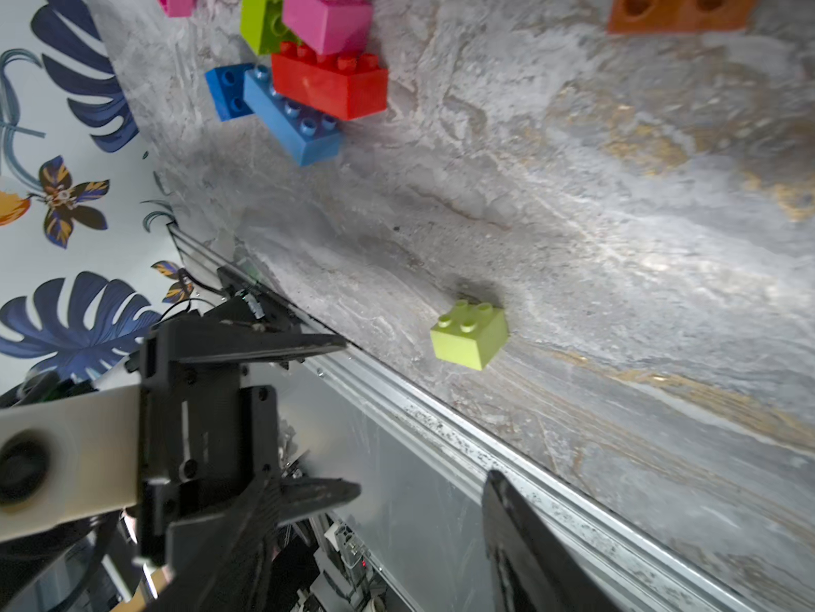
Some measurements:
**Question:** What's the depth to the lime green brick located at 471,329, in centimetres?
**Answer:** Approximately 18.8 cm.

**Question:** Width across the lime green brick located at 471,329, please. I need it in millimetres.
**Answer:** 40 mm

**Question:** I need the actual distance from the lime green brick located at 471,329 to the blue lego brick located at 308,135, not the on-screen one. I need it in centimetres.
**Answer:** ~14.3 cm

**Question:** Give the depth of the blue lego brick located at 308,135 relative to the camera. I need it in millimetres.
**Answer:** Depth: 211 mm.

